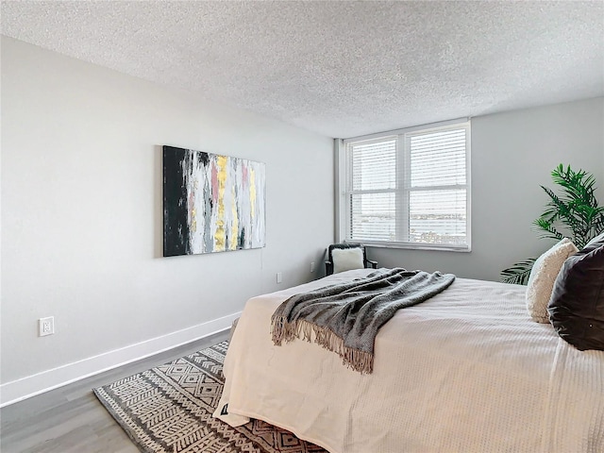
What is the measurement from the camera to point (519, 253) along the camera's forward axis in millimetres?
3701

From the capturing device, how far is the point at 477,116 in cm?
391

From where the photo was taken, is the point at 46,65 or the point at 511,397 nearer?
the point at 511,397

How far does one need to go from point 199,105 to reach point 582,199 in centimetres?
367

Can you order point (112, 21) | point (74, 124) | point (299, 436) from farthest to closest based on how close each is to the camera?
point (74, 124) → point (112, 21) → point (299, 436)

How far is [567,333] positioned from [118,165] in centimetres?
305

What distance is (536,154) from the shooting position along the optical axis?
11.8 feet

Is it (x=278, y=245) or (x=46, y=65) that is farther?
(x=278, y=245)

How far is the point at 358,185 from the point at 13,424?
172 inches

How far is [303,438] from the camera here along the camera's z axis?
166 centimetres

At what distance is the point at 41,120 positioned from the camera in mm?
2324

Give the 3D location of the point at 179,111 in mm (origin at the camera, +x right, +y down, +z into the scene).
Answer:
(-1145, -1074, 3135)

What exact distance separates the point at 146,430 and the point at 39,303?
1245 mm

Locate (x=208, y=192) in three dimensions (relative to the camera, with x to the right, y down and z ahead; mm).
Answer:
(-916, -336, 3266)

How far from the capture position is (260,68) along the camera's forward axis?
8.70 ft

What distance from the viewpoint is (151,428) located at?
6.11 ft

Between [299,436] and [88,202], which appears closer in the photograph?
[299,436]

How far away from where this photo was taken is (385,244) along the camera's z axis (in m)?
4.70

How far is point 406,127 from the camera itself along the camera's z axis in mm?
4438

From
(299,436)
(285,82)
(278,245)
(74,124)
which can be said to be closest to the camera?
(299,436)

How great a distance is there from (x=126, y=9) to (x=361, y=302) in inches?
83.3

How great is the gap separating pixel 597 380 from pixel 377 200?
3831mm

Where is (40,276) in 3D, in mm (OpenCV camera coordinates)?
(-1828, 346, 2336)
